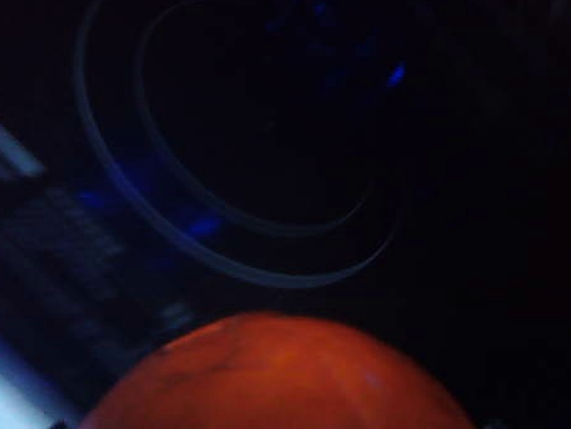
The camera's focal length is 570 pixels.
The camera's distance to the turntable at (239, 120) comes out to 9 inches.
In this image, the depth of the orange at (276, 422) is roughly 3 inches.
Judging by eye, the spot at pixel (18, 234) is 7 inches from the camera.
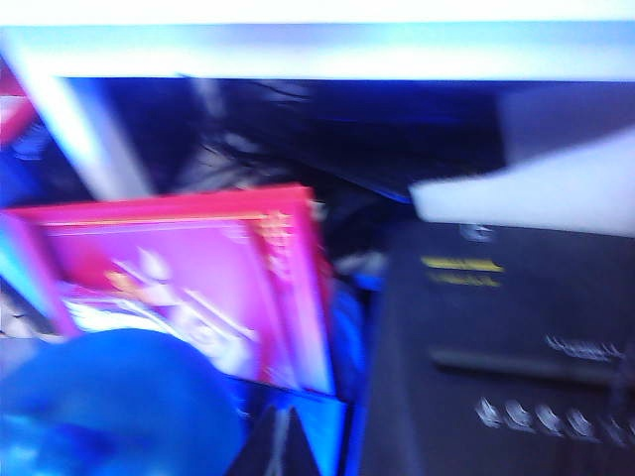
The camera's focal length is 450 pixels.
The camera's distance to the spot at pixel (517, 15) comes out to 13 inches.
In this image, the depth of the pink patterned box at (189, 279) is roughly 20 inches.
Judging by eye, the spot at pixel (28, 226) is 20 inches from the camera.
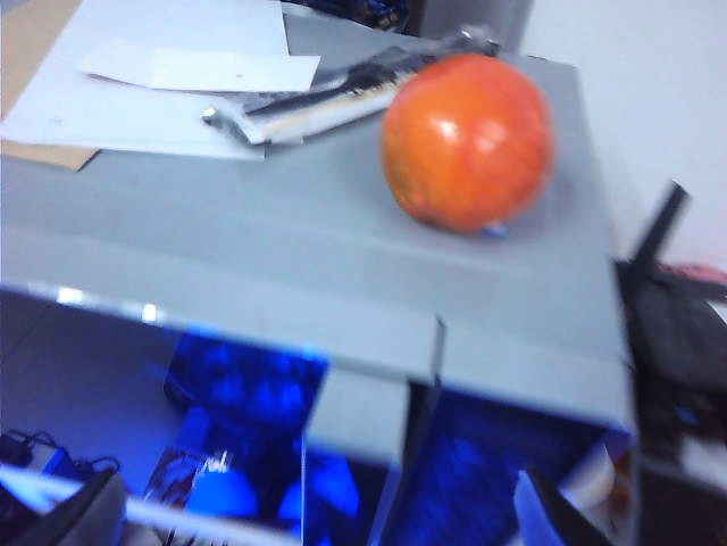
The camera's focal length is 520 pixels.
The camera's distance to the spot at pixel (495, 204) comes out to 8 inches.
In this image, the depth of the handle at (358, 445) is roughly 7 inches.
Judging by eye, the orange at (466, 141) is 8 inches from the camera.
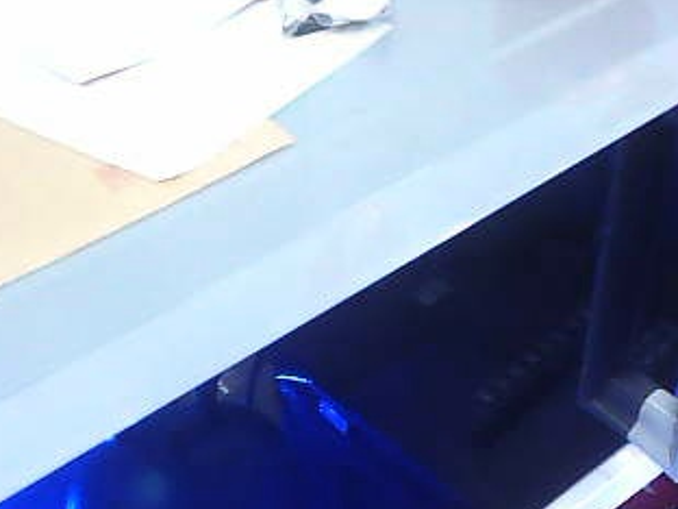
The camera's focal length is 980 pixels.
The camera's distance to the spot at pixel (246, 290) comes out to 12 inches.
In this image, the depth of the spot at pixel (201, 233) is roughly 13 inches.
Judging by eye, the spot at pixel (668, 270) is 18 inches from the camera.
